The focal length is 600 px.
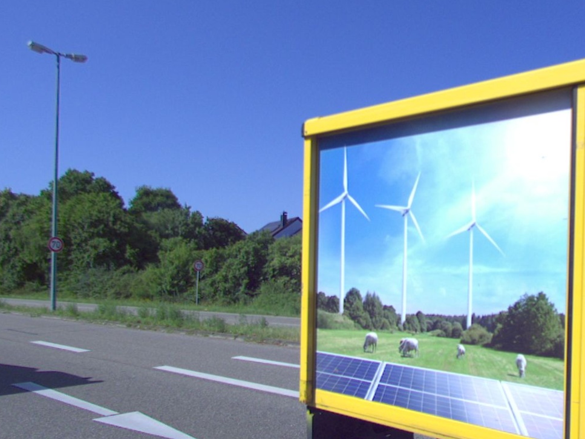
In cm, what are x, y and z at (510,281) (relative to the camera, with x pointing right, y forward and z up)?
(85, 224, -23)

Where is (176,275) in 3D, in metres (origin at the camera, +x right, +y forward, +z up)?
(-8.14, 44.93, -4.01)

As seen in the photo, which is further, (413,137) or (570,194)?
(413,137)

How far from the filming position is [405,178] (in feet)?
9.10

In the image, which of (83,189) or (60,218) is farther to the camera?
(83,189)

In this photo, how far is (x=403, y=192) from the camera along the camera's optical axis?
279cm

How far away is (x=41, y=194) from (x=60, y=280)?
9113 mm

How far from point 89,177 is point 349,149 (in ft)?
212

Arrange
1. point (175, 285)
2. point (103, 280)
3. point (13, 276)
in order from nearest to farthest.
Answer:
1. point (175, 285)
2. point (103, 280)
3. point (13, 276)

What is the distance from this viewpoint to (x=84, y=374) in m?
9.99

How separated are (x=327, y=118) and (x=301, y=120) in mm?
224

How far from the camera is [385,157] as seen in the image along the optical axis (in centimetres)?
287

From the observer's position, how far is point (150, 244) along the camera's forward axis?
208ft

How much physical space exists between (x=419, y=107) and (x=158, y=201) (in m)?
72.8

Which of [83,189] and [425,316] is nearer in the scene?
[425,316]

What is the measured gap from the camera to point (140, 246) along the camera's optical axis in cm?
6183

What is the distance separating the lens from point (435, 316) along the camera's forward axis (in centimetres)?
255

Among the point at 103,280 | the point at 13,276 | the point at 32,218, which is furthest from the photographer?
the point at 13,276

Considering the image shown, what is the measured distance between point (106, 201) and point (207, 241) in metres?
13.1

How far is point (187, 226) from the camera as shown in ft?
226

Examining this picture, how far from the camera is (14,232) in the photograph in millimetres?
68486

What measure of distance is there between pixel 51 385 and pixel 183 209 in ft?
205

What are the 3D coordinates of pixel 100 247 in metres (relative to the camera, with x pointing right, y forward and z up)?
(-15.94, 54.37, -2.50)
